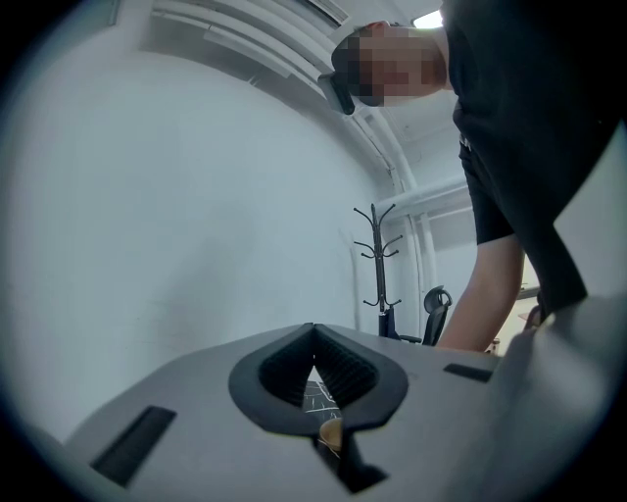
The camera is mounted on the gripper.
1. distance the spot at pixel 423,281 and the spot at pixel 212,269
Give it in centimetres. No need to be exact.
approx. 190 cm
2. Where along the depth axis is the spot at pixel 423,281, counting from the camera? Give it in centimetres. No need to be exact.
approx. 142 cm
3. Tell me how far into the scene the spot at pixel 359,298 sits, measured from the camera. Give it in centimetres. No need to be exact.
approx. 118 cm
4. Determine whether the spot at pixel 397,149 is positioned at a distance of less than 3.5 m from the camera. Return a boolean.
true
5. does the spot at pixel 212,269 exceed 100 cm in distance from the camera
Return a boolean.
false
